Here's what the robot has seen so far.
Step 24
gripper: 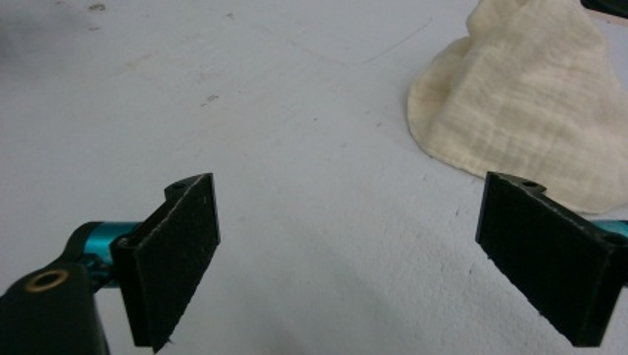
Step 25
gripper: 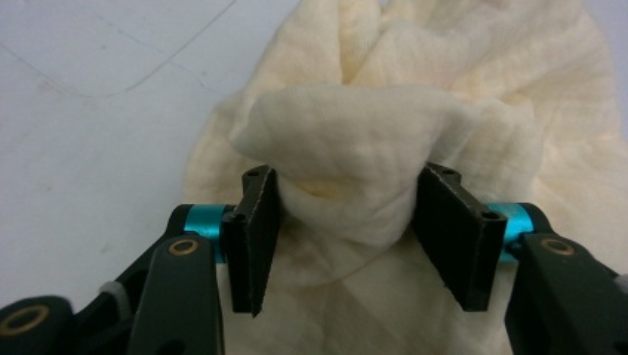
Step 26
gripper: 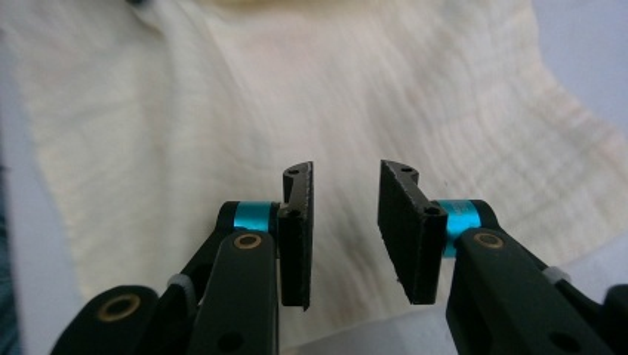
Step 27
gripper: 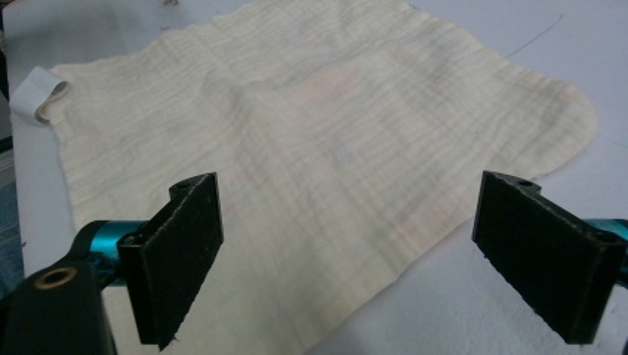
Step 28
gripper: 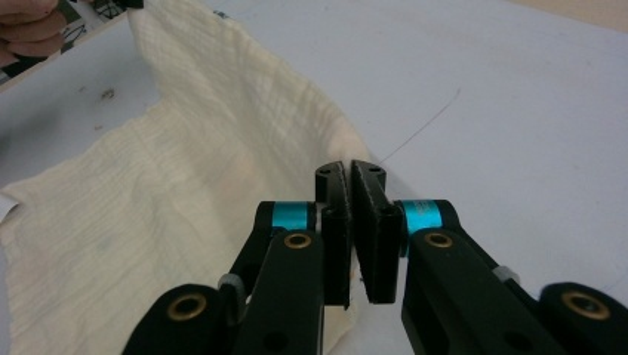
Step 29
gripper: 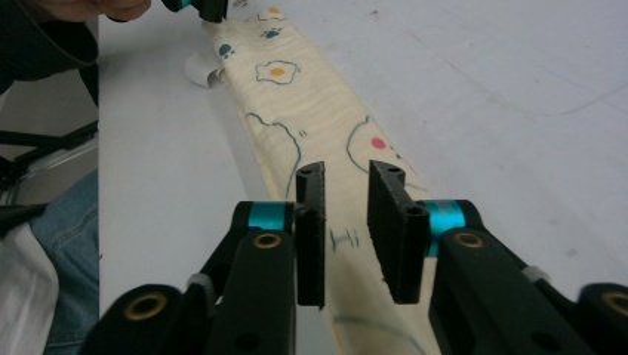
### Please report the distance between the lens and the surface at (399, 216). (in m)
0.073

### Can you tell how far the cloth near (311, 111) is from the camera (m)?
0.203

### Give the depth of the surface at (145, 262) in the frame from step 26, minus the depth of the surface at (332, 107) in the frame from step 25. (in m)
0.045

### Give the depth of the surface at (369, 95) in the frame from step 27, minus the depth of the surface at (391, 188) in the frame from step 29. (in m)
0.137

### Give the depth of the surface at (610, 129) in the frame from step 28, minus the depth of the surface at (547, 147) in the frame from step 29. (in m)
0.025

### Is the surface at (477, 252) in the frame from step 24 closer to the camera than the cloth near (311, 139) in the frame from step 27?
yep

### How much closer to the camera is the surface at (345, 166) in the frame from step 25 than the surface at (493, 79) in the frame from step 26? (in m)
0.059

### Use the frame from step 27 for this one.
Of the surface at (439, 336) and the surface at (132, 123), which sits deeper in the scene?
surface at (132, 123)

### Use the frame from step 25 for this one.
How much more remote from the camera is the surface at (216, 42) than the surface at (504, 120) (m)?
0.041

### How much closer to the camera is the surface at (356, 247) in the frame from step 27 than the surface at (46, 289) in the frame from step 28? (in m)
0.074

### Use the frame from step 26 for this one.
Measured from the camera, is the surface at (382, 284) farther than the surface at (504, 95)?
nope

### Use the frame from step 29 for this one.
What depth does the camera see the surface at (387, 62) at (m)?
0.230

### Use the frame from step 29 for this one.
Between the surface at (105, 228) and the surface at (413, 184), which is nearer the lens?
surface at (413, 184)

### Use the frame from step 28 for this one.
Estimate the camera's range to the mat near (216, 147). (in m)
0.266

